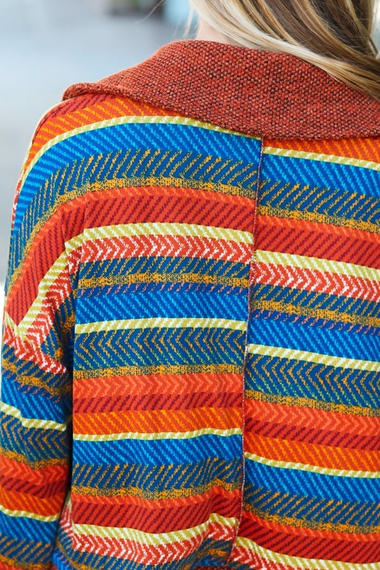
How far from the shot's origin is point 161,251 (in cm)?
136

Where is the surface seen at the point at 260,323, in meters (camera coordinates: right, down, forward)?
(0.08, 0.04, 1.38)

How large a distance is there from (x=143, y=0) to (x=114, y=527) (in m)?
20.1

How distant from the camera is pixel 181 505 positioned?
138cm

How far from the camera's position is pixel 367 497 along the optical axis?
1438 mm

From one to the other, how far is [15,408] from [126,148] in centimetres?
34

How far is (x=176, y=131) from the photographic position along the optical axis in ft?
4.42

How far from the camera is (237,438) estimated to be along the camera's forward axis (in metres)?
1.39

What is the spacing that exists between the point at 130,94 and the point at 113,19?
19.4 metres

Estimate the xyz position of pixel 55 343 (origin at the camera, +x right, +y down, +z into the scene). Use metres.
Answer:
(-0.16, 0.07, 1.39)

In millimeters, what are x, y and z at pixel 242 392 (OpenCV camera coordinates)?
(60, 123, 1379)

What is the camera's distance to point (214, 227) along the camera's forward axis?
4.45 feet

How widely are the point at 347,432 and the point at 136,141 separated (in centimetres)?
42

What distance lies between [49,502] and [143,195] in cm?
39

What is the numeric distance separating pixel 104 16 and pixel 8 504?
19755 mm

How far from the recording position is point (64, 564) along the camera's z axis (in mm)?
1438

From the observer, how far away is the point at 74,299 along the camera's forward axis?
138cm

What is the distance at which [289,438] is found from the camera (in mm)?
1390
